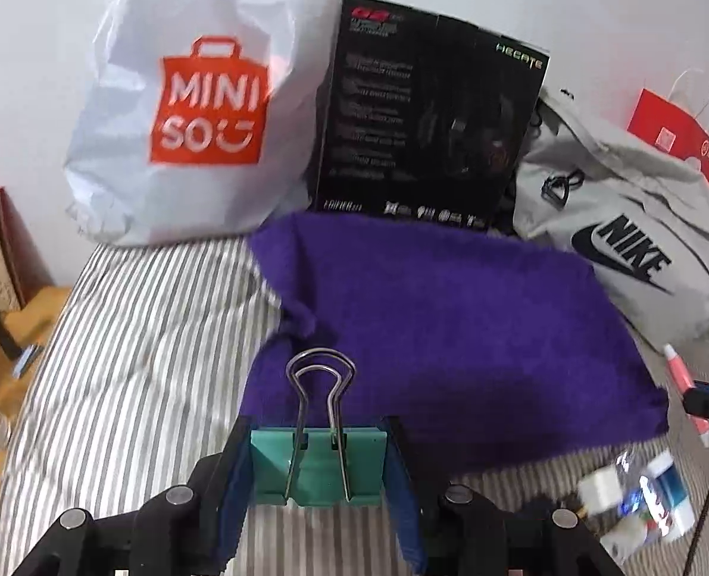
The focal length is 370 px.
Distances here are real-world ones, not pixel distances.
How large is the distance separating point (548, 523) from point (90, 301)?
0.333 metres

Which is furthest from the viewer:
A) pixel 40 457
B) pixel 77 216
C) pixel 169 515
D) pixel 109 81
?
pixel 77 216

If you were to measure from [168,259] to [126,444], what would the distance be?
0.587ft

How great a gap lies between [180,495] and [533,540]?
0.261 feet

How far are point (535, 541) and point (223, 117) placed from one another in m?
0.283

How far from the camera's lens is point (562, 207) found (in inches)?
14.42

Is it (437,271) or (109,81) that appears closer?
(109,81)

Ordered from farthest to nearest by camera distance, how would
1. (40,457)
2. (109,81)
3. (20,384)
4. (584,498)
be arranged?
(20,384) > (109,81) > (584,498) > (40,457)

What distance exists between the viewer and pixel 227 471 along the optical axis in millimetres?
76

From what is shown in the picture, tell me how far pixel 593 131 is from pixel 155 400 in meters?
0.460

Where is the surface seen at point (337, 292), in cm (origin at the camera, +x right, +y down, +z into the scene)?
(-1.3, 0.4, 29.6)

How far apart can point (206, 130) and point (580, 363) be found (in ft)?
1.214

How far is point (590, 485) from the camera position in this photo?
0.616 ft

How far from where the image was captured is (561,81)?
1.146 ft

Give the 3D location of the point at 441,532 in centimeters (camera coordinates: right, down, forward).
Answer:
(2.0, 5.0, 6.2)

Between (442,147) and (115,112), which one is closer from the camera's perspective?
(115,112)

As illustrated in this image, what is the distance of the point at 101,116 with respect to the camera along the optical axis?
0.736 feet

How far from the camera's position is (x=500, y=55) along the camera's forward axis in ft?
0.915

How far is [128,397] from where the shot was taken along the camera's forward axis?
0.202 metres

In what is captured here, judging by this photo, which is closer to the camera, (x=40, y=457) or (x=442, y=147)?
(x=40, y=457)

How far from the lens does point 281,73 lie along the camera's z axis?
23.0 centimetres

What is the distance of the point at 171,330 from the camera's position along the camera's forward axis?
0.248m

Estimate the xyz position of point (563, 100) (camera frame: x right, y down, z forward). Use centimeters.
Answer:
(24.1, -21.9, 32.8)
